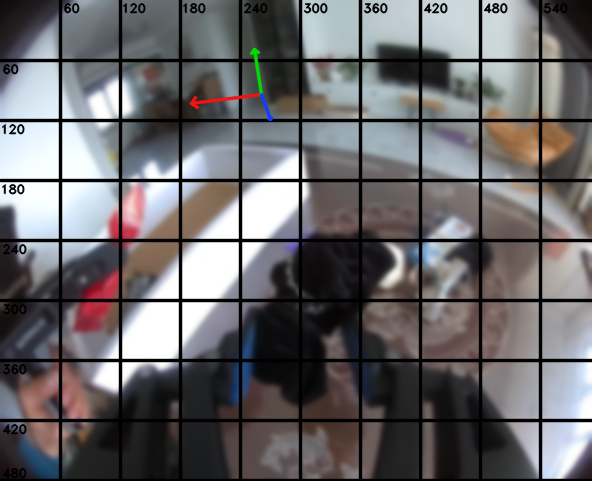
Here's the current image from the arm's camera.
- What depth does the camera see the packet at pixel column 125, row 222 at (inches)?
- about 4.9 inches
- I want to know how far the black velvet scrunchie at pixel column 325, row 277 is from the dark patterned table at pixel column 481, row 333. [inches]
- about 11.8 inches
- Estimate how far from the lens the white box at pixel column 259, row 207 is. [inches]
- about 14.0 inches
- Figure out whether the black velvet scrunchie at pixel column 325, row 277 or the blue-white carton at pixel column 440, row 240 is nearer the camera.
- the black velvet scrunchie
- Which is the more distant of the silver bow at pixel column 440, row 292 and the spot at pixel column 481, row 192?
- the spot at pixel column 481, row 192
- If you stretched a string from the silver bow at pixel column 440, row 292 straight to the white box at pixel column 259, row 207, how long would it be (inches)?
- about 11.5 inches
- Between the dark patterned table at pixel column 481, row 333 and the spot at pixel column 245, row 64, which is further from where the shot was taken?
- the spot at pixel column 245, row 64
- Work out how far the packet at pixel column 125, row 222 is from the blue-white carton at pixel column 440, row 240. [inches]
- about 15.7 inches
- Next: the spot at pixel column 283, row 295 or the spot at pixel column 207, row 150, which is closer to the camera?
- the spot at pixel column 283, row 295
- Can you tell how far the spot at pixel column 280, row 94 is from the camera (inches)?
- about 112.3 inches
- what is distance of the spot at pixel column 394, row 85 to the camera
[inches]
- about 78.0 inches
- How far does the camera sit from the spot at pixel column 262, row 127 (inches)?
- about 98.8 inches
